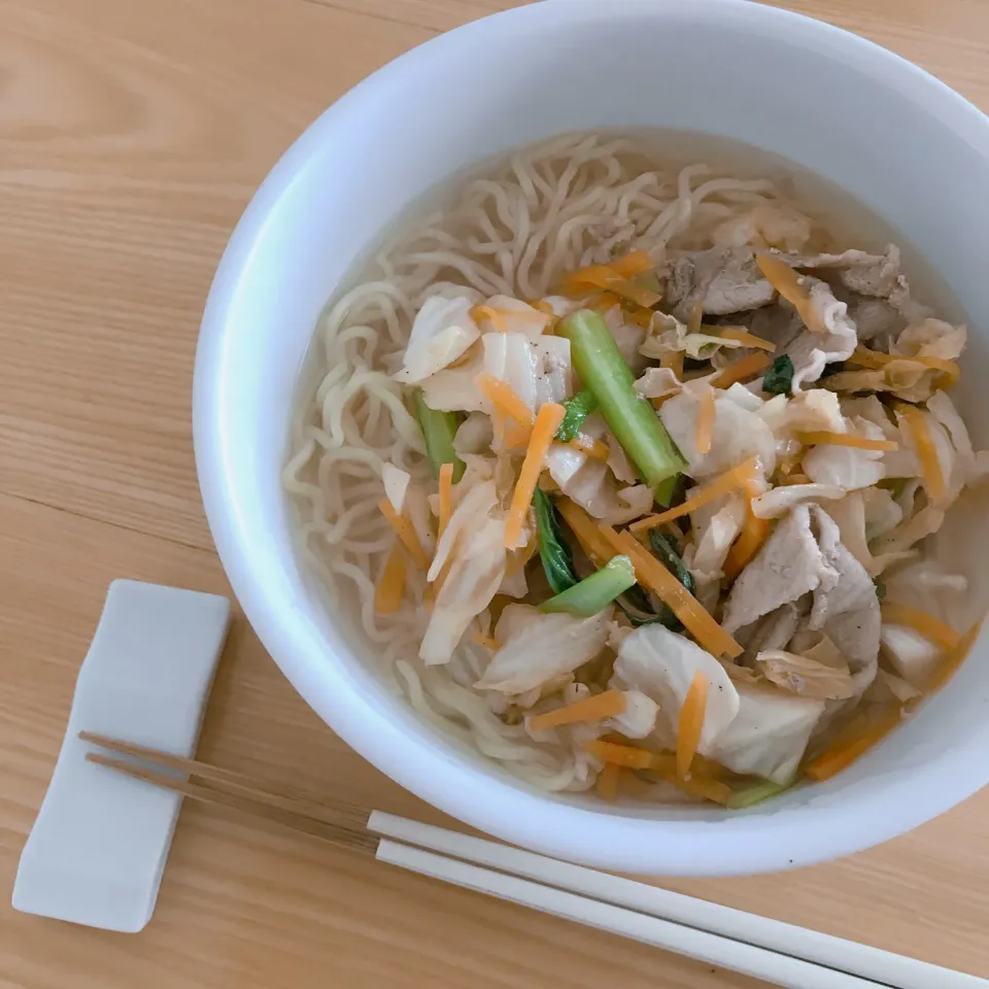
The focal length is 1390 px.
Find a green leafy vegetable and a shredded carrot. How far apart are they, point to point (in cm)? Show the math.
Green leafy vegetable: pixel (620, 398), depth ~ 31.0 cm
Shredded carrot: pixel (532, 469), depth ~ 29.4 cm
Difference in the image plane ~ 2.6 cm
Depth difference = 31.0 - 29.4 = 1.6 cm
Total distance = sqrt(difference in the image plane**2 + depth difference**2) = sqrt(2.6**2 + 1.6**2) = 3.1 cm
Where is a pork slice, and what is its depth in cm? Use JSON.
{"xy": [779, 572], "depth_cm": 29.6}
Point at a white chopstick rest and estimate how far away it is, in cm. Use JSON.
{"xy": [109, 806], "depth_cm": 31.8}
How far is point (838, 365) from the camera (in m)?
0.319
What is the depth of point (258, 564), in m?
0.275
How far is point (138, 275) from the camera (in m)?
0.358
